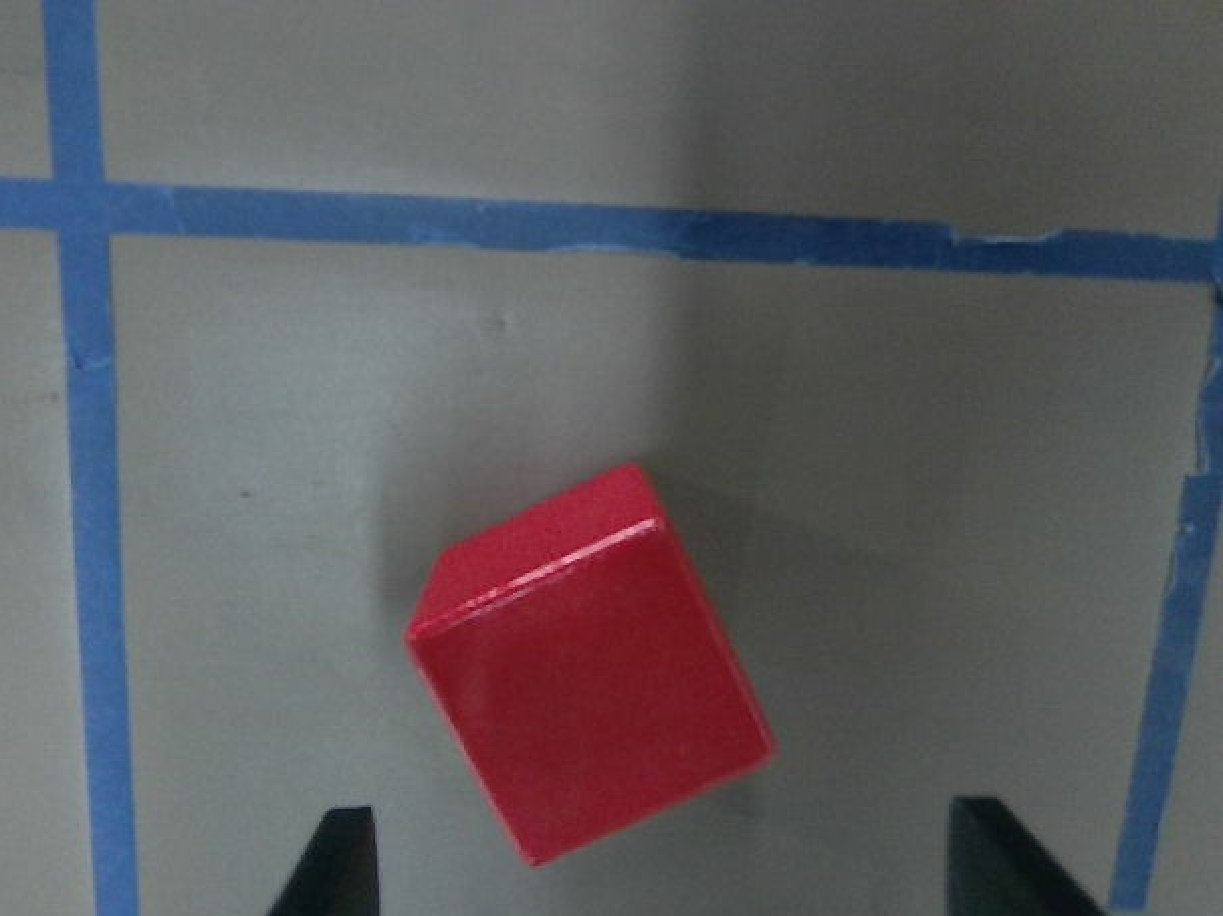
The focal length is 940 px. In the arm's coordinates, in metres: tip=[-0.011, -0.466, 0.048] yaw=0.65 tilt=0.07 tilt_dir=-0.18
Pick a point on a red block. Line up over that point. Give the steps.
Red block: at (574, 656)
Spot straight below the gripper: (654, 820)
Offset right in the image ≈ -0.013 m
Offset up in the image ≈ 0.030 m
Image right, in the arm's axes = (cos(yaw), sin(yaw)) = (cos(0.65), sin(0.65)) = (0.796, 0.605)
Image up, in the arm's axes = (-sin(yaw), cos(yaw)) = (-0.605, 0.796)
Move = offset right × image right + offset up × image up = -0.013 × (0.796, 0.605) + 0.030 × (-0.605, 0.796) = (-0.028, 0.016) m
New position = tip + move = (-0.011, -0.466) + (-0.028, 0.016) = (-0.039, -0.450) m
Distance to move = √((-0.028)² + 0.016²) = 0.032 m
Lined up before moving (within 0.02 m)? 0.032 ≥ 0.02, so no
